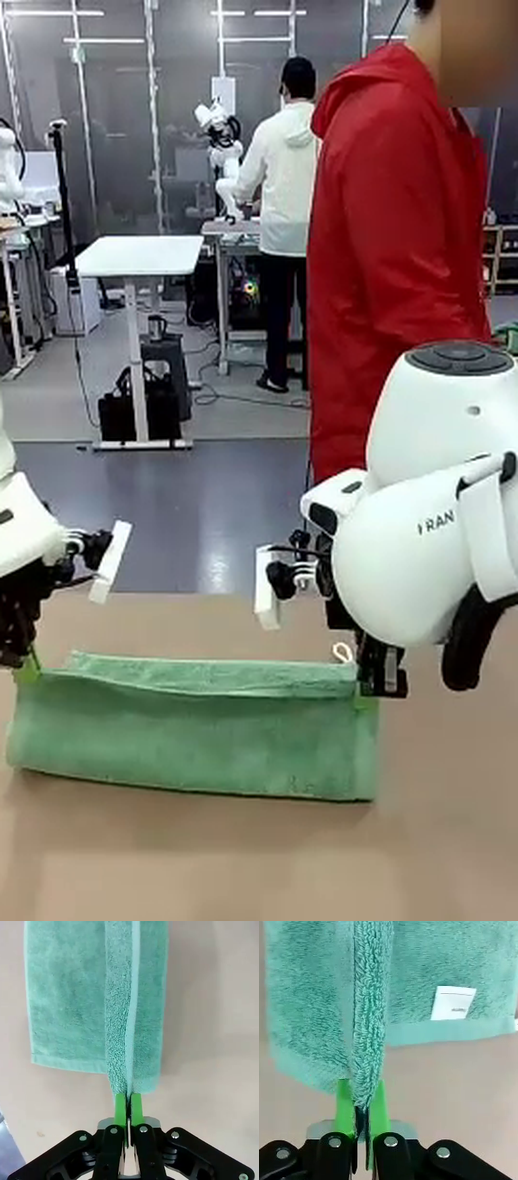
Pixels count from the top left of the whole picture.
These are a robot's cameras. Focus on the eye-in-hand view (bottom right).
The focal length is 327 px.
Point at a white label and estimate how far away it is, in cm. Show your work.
Location: (455, 1003)
Endpoints: (452, 1019), (454, 986)
Size in pixels = √((454 − 452)² + (1019 − 986)²) = 33 px
Actual size ≈ 2.6 cm
Depth = focal length × actual size ÷ size in pixels = 327 × 2.6 ÷ 33 = 25.8 cm
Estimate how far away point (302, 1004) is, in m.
0.209
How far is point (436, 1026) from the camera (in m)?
0.256
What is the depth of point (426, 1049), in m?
0.261
